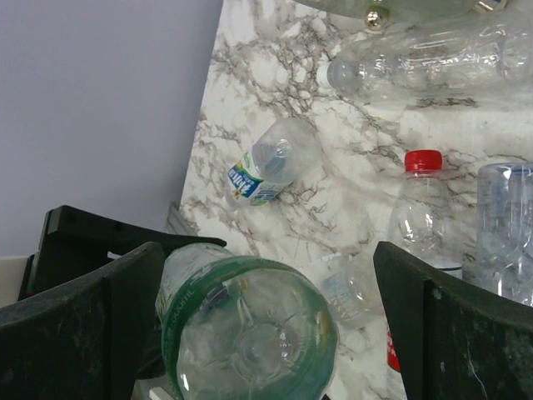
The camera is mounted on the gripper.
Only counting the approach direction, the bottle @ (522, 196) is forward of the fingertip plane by 9.9 cm.
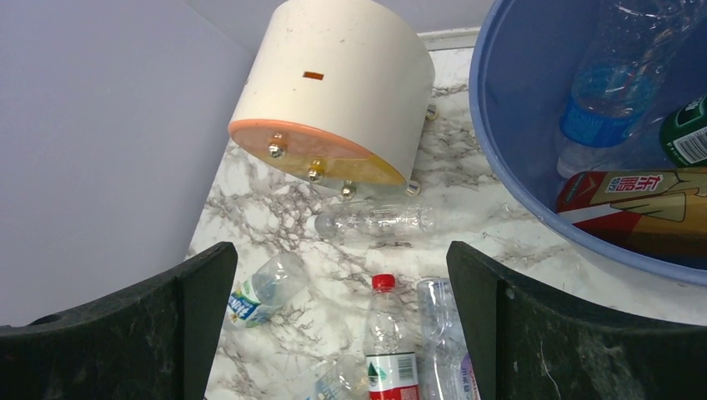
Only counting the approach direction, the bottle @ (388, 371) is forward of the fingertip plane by 3.7 cm.
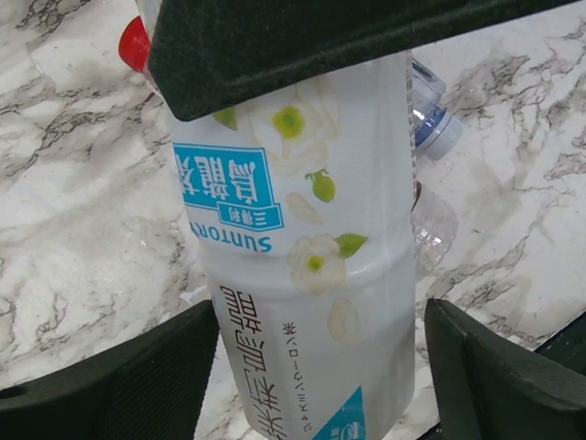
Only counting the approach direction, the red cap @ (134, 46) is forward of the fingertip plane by 17.0 cm.
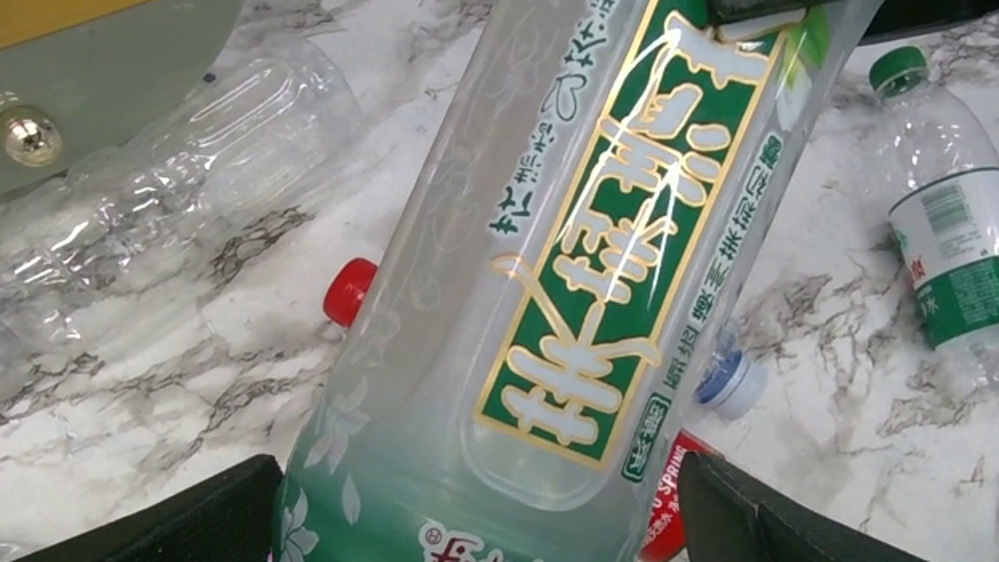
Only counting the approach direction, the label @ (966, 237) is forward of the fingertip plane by 23.0 cm.
